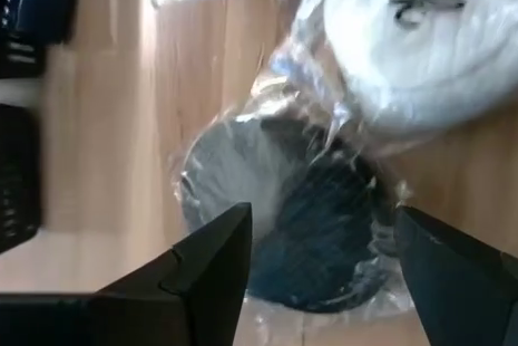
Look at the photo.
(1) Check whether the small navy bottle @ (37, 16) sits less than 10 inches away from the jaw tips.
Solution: yes
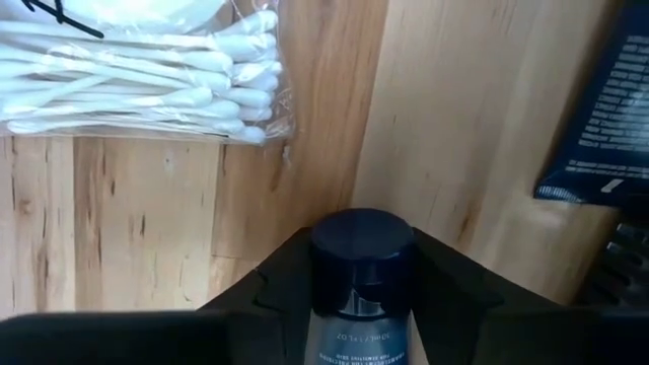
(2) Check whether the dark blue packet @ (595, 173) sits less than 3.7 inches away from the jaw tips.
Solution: yes
